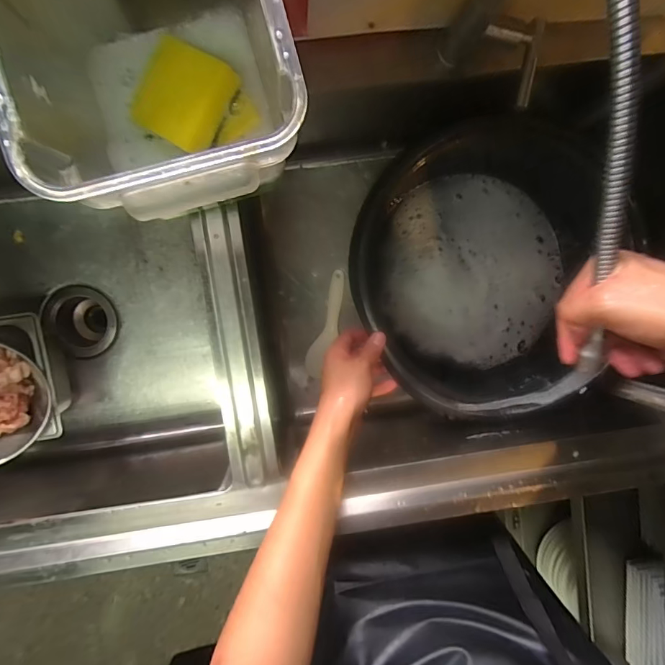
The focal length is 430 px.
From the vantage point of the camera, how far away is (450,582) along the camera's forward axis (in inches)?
19.93

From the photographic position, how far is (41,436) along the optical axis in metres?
0.57

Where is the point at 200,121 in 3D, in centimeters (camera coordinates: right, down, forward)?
(-10.9, -17.4, 35.4)

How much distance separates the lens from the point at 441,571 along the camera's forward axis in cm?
52.0

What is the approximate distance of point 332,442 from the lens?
424 millimetres

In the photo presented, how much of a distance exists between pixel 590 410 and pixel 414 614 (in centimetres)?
38.6

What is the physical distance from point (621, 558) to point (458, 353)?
61.0 cm

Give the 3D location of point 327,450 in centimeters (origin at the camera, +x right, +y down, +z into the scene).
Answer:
(-0.5, 11.5, 42.0)

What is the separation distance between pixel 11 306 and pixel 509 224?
79.1 cm

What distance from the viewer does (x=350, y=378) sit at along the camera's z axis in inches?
18.18

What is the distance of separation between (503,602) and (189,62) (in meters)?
0.62

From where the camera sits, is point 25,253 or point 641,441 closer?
point 641,441

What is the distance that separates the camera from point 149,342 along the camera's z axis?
0.68 m

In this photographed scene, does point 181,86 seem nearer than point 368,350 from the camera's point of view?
Yes

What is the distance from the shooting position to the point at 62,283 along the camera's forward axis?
66.1cm

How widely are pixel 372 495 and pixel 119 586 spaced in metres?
1.26

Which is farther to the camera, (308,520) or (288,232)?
(288,232)

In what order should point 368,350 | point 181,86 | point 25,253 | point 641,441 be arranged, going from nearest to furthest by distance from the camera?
point 181,86
point 368,350
point 641,441
point 25,253

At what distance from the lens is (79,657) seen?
54.24 inches

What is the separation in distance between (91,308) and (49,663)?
4.502ft

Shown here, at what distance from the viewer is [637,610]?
2.808 feet

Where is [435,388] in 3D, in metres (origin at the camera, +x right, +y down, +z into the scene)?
(0.134, 0.073, 0.557)

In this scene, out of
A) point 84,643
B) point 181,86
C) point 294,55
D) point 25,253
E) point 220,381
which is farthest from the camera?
point 84,643
